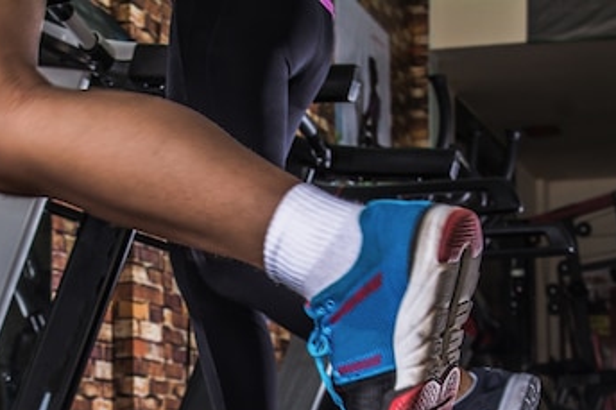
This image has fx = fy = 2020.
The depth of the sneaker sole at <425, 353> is 1.92 meters.
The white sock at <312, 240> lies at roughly 1.85 meters from the camera.
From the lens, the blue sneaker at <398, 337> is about 1.90 meters away.
